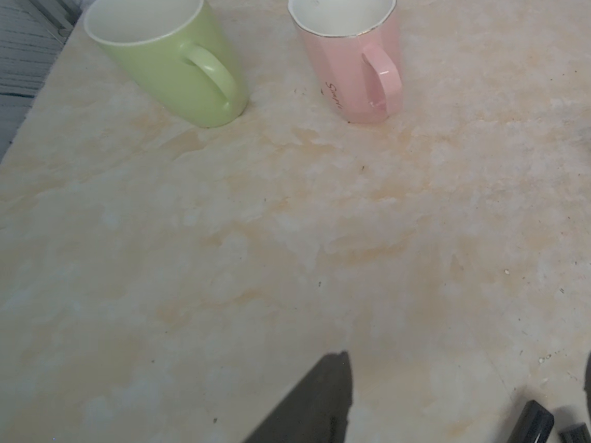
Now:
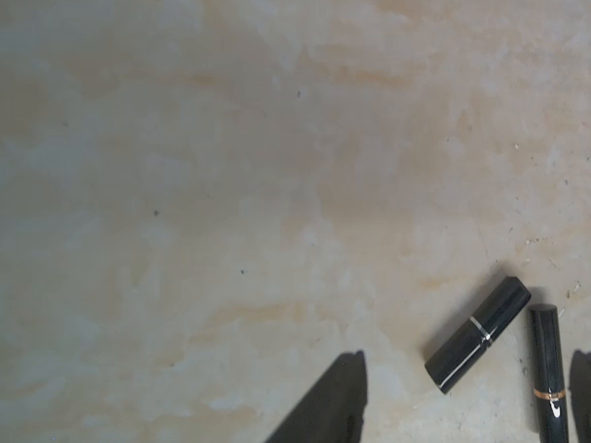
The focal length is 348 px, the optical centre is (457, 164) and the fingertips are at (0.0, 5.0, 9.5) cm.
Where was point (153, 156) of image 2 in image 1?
[213, 369]
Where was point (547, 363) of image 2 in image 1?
out of view
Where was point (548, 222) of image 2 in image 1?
[556, 334]
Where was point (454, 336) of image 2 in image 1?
out of view
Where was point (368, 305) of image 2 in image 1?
out of view
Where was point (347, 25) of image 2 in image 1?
[351, 219]
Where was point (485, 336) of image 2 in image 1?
out of view
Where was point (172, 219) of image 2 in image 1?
[227, 423]
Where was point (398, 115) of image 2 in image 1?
[400, 276]
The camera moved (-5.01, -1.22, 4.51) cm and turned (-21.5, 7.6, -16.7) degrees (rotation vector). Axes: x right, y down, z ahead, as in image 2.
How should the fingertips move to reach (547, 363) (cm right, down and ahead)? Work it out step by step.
In image 1: out of view, so can't triangulate
Depth ≈ 21.5 cm
Right of the camera ≈ 5.5 cm
Down from the camera ≈ 11.4 cm
From the fingertips = (right, down, depth) − fingertips = (5.5, 11.4, 21.5) − (0.0, 5.0, 9.5) = (5.5, 6.4, 12.0) cm
If I closed now, would that point be between the fingertips? no
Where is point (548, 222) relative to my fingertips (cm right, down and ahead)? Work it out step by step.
In image 1: (556, 334)
Lens distortion: small
Corrected for the turn = (556, 334) rotated by (21.5, -7.6, 16.7) degrees = (472, 203)
Shift in x = 472 − 548 = -76 px
Pixels from centre = 472 − 457 = 15 px
Depth = (focal length × move right − pixels from centre × move ahead) ÷ shift = (348 × (-5.01) − 15 × 4.51) ÷ (-76) = (-1743.48 − 67.65) ÷ (-76) = -1811.13 ÷ (-76) = 23.8 cm
Right of the camera ≈ 6.2 cm
Down from the camera ≈ 3.7 cm
From the fingertips = (right, down, depth) − fingertips = (6.2, 3.7, 23.8) − (0.0, 5.0, 9.5) = (6.2, -1.3, 14.3) cm
If I closed now, would that point be between the fingertips? no
